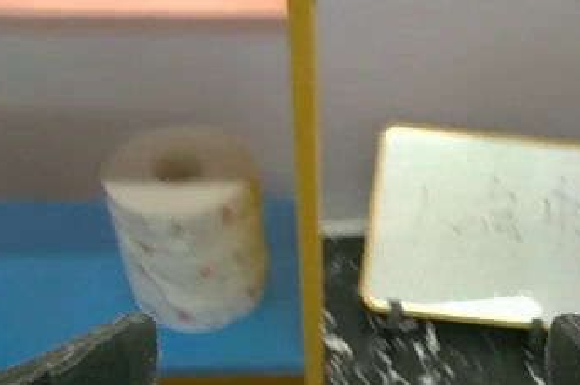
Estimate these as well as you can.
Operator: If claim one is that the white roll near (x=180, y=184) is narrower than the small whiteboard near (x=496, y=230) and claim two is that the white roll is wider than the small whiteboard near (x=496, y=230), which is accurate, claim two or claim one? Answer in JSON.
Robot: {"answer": "claim one"}
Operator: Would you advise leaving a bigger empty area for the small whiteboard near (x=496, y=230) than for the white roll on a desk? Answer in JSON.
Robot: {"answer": "yes"}
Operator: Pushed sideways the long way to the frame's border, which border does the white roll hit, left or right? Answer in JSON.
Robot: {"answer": "right"}
